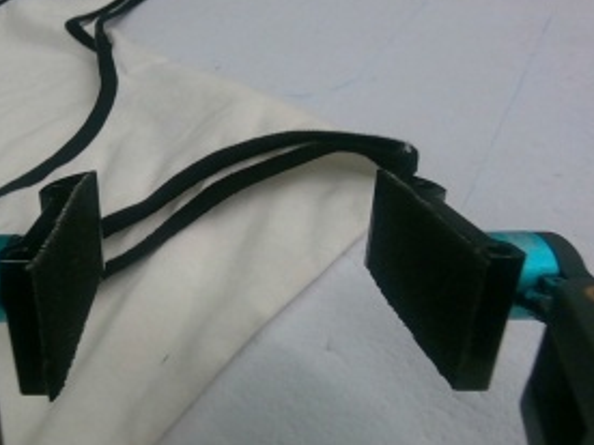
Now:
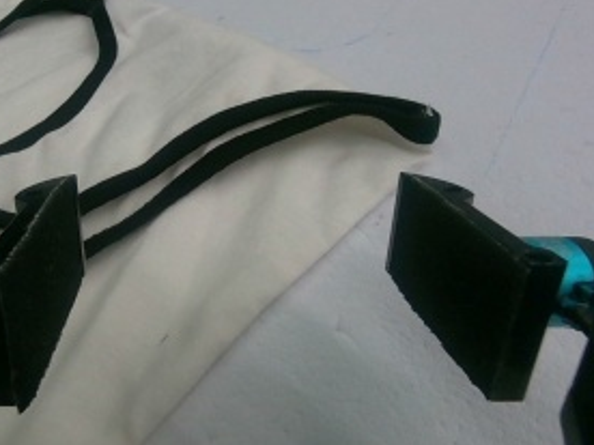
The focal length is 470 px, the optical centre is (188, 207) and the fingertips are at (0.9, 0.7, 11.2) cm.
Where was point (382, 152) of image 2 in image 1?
[366, 186]
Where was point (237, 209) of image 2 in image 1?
[233, 240]
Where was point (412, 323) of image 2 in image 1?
[396, 341]
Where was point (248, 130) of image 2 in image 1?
[243, 166]
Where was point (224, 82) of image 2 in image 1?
[220, 125]
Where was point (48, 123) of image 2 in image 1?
[57, 157]
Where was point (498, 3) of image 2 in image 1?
[473, 50]
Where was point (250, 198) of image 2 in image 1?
[245, 230]
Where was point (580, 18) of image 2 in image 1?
[548, 63]
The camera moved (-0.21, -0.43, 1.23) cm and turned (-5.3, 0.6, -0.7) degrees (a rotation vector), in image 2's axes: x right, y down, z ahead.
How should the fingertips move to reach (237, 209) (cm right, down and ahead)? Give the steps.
Match in image 1: (233, 240)
Lens distortion: small
Without the rotation = (233, 240) rotated by (5.3, -0.6, 0.7) degrees = (228, 197)
Disparity in y = 197 - 209 = -12 px
Pixels from centre = 197 - 207 = -10 px
Depth = (focal length · move down - pixels from centre · move ahead) / disparity = (470 · (-0.43) - (-10) · 1.23) / (-12) = (-202.1 - (-12.3)) / (-12) = -189.8 / (-12) = 15.8 cm
Right of the camera = (x - centre x) · depth / focal length = (237 - 188) · 15.8 / 470 = 1.6 cm
Down from the camera = (y - centre y) · depth / focal length = (209 - 207) · 15.8 / 470 = 0.1 cm
From the fingertips = (right, down, depth) - fingertips = (1.6, 0.1, 15.8) - (0.9, 0.7, 11.2) = (0.7, -0.6, 4.6) cm
Between the fingers? no
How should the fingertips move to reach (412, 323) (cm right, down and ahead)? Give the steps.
Match in image 1: (396, 341)
Lens distortion: small
Without the rotation = (396, 341) rotated by (5.3, -0.6, 0.7) degrees = (384, 297)
Disparity in x = 384 - 412 = -28 px
Pixels from centre = 384 - 188 = 196 px
Depth = (focal length · move right - pixels from centre · move ahead) / disparity = (470 · (-0.21) - 196 · 1.23) / (-28) = (-98.7 - 241.08) / (-28) = -339.78 / (-28) = 12.1 cm
Right of the camera = (x - centre x) · depth / focal length = (412 - 188) · 12.1 / 470 = 5.8 cm
Down from the camera = (y - centre y) · depth / focal length = (323 - 207) · 12.1 / 470 = 3.0 cm
From the fingertips = (right, down, depth) - fingertips = (5.8, 3.0, 12.1) - (0.9, 0.7, 11.2) = (4.9, 2.3, 0.9) cm
Between the fingers? no
